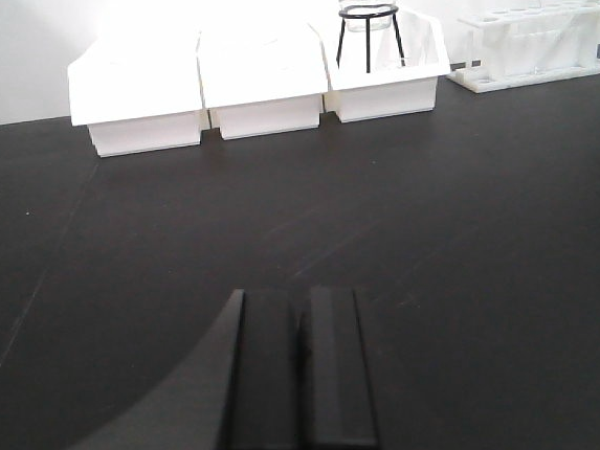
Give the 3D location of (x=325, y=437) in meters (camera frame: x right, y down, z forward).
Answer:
(0.004, 0.030, 0.076)

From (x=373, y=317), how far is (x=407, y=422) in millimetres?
285

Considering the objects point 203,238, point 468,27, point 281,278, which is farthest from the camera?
point 468,27

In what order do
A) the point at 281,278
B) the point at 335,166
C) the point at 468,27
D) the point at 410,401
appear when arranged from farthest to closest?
the point at 468,27 → the point at 335,166 → the point at 281,278 → the point at 410,401

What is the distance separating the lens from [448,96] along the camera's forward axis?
2.384ft

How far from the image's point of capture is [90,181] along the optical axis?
590mm

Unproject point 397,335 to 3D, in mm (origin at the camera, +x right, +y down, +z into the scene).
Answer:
(63, 71, 340)

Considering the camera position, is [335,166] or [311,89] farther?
[311,89]

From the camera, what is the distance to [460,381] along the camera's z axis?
11.99 inches

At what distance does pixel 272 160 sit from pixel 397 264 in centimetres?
24.2

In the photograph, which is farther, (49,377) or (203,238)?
(203,238)

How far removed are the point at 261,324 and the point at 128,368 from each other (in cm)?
26.7

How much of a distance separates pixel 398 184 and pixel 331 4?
412 mm

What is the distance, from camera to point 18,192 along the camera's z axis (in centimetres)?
58.3

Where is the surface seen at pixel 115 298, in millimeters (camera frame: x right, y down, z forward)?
(-140, 56, 400)

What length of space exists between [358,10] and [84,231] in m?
0.429

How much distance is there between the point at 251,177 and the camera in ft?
1.848

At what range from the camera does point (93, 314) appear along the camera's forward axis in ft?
1.269

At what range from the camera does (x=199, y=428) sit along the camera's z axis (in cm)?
7.3

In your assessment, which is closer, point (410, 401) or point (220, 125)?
point (410, 401)

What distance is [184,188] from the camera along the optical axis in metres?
0.552

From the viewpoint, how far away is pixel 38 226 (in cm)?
51.0

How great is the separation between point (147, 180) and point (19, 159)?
0.214 metres
